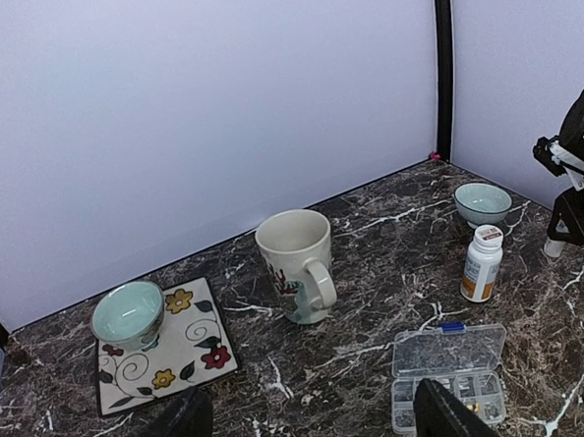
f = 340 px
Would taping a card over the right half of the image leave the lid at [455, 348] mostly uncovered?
no
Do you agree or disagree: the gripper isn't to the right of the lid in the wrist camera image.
agree
